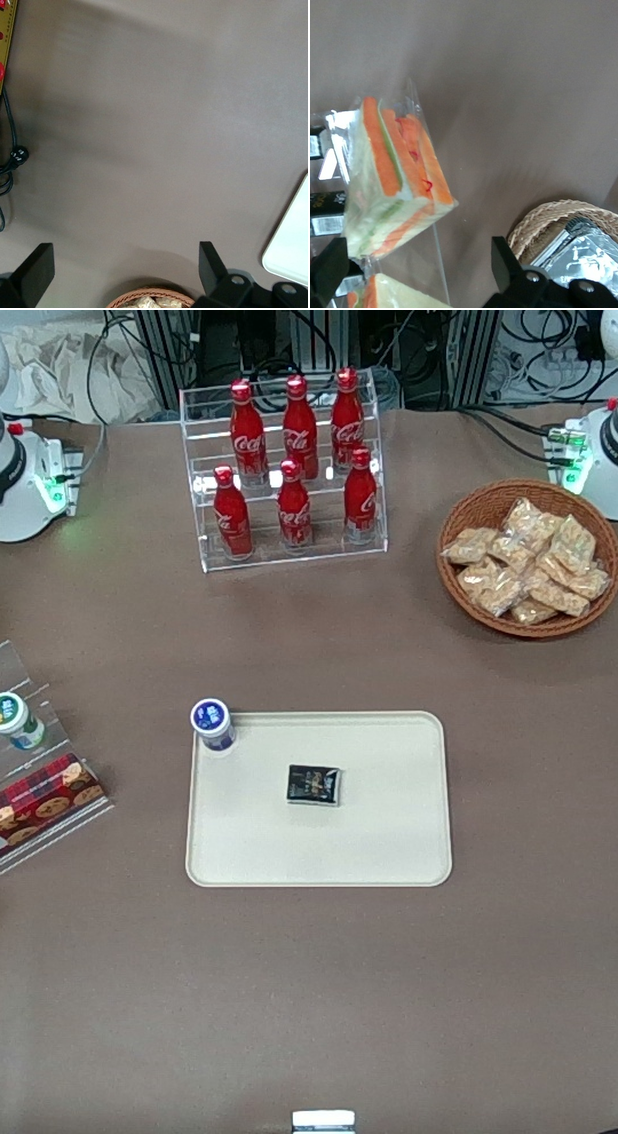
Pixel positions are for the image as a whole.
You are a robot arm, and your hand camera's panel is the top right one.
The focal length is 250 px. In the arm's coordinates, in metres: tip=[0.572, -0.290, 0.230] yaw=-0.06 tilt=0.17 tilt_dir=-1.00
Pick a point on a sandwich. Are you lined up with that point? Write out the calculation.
Sandwich: at (399, 180)
Going straight down, the gripper lands at: (421, 228)
Offset right in the image ≈ -0.011 m
Offset up in the image ≈ 0.041 m
Image right, in the arm's axes = (cos(yaw), sin(yaw)) = (cos(-0.06), sin(-0.06)) = (0.998, -0.060)
Image up, in the arm's axes = (-sin(yaw), cos(yaw)) = (0.060, 0.998)
Move = offset right × image right + offset up × image up = -0.011 × (0.998, -0.060) + 0.041 × (0.060, 0.998) = (-0.009, 0.042) m
Goal = tip + move = (0.572, -0.290) + (-0.009, 0.042) = (0.563, -0.248) m
Distance to move = √((-0.009)² + 0.042²) = 0.043 m
Lined up (within 0.02 m)? 0.043 ≥ 0.02, so no
